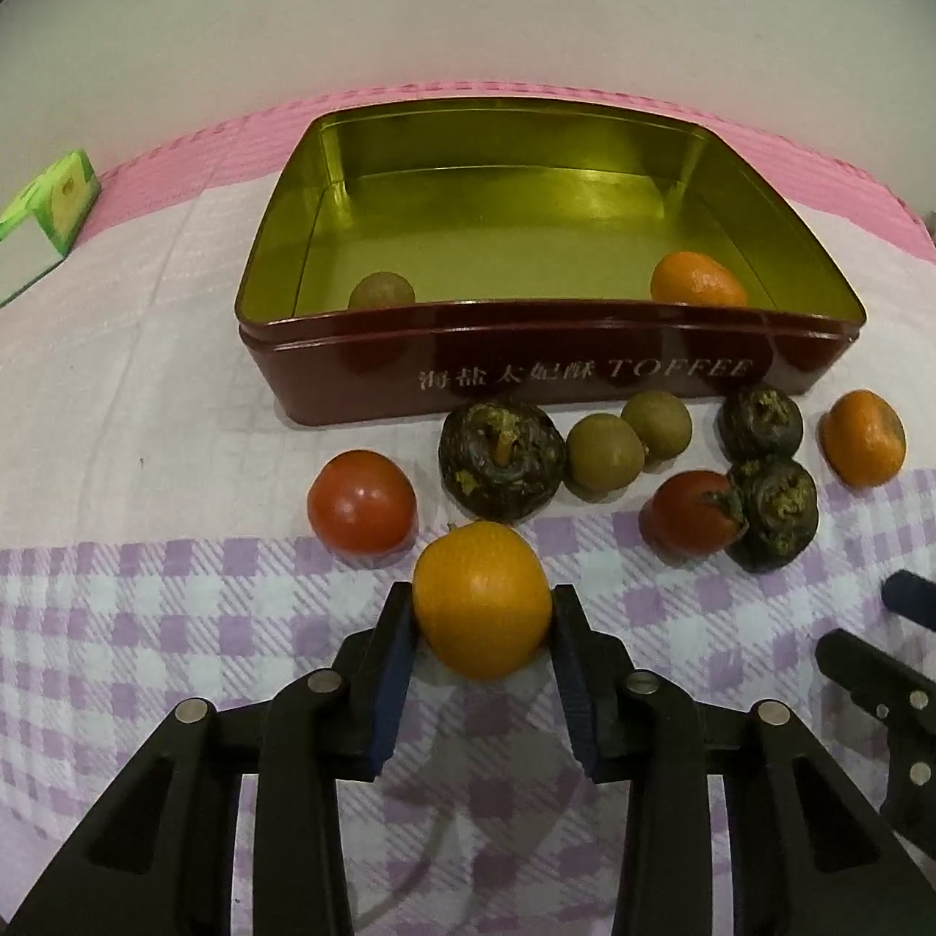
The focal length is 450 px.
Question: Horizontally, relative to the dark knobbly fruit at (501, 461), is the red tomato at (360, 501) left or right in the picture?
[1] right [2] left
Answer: 2

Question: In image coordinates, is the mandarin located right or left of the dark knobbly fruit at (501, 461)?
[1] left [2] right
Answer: 2

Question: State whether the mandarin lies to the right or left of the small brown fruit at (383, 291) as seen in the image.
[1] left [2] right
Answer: 2

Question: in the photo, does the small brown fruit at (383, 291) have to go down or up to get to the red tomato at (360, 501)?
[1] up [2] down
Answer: 2

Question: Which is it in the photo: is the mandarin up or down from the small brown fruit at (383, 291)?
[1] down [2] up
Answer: 1

